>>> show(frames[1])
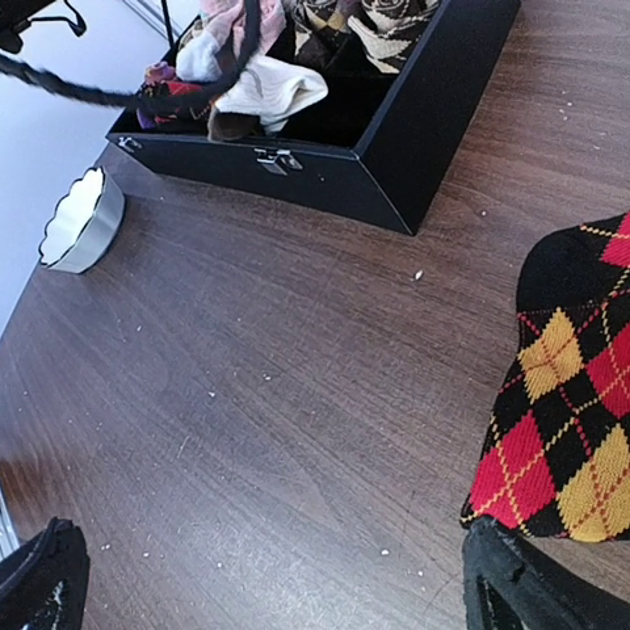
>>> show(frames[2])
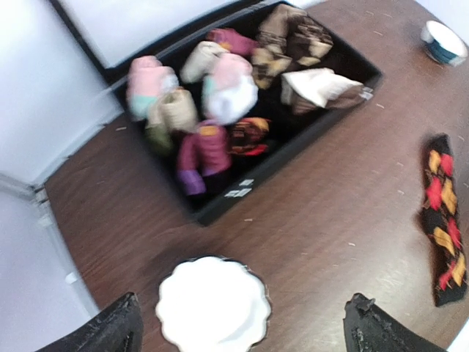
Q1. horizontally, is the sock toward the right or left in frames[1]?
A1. right

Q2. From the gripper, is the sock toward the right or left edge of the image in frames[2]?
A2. right

